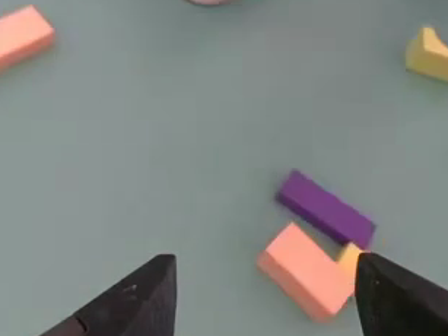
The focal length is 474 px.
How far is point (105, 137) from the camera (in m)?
0.345
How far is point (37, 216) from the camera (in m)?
0.311
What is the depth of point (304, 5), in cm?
44.4
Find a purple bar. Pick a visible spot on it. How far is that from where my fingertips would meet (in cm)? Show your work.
Where the fingertips would meet: at (266, 284), depth ≈ 11.0 cm
Purple bar: at (325, 208), depth ≈ 34.9 cm
Ahead = object depth - fingertip depth = 34.9 - 11.0 = 23.9 cm
Right of the fingertips ≈ 6.6 cm
Down from the fingertips ≈ -1.4 cm
Distance = sqrt(ahead^2 + right^2 + down^2) = sqrt(23.9^2 + 6.6^2 + (-1.4)^2) = 24.8 cm
